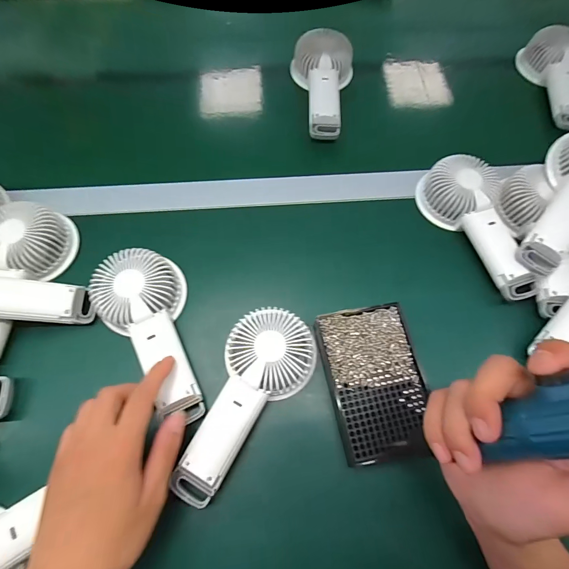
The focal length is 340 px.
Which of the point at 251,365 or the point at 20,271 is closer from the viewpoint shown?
the point at 251,365

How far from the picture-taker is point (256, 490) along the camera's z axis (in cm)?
31.1

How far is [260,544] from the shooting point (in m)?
0.292

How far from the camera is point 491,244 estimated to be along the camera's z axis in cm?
37.0

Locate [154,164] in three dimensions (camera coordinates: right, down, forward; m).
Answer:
(-0.502, -0.465, 1.321)

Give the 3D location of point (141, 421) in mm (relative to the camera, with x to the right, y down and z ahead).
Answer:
(-111, 106, 265)

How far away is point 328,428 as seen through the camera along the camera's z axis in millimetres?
327

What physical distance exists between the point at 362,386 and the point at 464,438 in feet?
0.409

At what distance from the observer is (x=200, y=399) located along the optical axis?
12.40 inches

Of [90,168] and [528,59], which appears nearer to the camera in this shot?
[528,59]

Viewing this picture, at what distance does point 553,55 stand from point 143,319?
0.636 metres

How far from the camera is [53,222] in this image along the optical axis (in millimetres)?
360

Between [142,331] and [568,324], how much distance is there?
1.347ft

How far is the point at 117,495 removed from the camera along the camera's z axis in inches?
9.41

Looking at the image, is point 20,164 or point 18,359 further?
point 20,164

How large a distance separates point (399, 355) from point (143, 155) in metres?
1.289

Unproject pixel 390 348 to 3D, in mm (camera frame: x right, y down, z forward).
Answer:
(105, 63, 337)

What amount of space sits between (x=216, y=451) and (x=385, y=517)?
15.5cm

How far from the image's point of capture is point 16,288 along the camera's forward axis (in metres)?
0.320

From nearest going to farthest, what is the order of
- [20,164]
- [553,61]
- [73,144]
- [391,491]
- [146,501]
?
[146,501] → [391,491] → [553,61] → [20,164] → [73,144]

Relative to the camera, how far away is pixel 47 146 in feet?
3.460

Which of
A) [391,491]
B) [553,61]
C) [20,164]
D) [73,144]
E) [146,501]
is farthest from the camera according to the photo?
[73,144]

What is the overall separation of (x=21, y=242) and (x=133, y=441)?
0.774 ft
